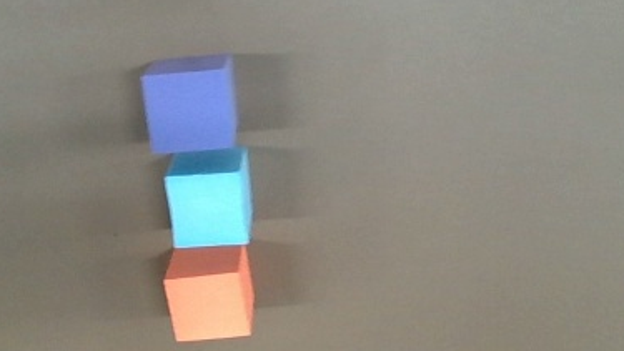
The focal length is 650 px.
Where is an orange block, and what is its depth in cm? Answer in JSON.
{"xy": [207, 280], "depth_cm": 51.9}
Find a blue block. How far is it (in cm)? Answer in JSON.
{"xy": [207, 182], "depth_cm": 49.2}
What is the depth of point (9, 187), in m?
0.566
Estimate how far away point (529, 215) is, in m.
0.547
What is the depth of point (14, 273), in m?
0.595
